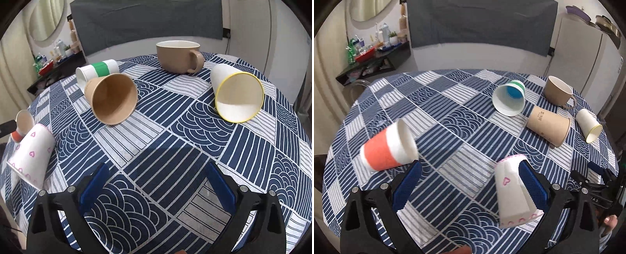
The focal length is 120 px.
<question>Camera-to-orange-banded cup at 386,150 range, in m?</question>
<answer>0.136 metres</answer>
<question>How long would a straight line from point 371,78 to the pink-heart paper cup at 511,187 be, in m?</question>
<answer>1.020 metres</answer>
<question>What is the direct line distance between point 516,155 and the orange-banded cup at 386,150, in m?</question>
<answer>0.178 metres</answer>
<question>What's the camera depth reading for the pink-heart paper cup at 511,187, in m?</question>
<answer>0.123 metres</answer>
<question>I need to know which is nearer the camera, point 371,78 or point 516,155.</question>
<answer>Point 516,155</answer>
